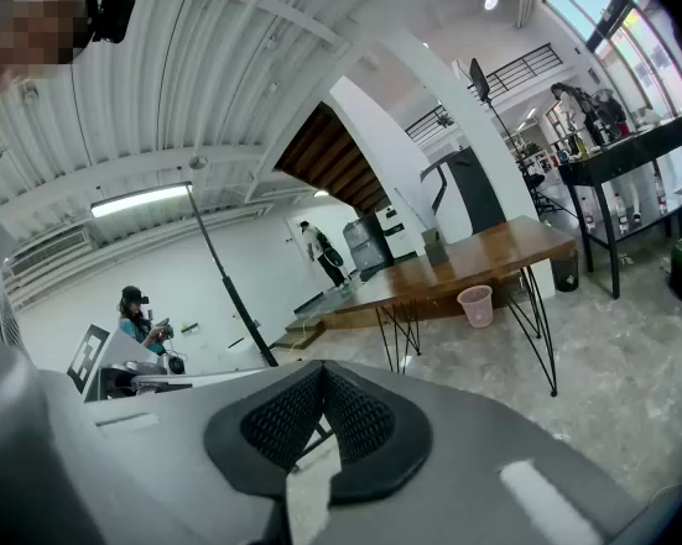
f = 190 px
The surface at (289, 224) appears at a camera distance of 4.3 m.
The camera sees the pink waste bin at pixel (473, 305) at a depth of 1.2 m.
The surface at (196, 356) and the surface at (452, 250) sit about 3.5 m from each other.
Of the surface at (193, 274) and the surface at (196, 356), the camera is farther from the surface at (193, 274).
The nearer to the camera, of the surface at (157, 250) and the surface at (452, 250), is the surface at (452, 250).
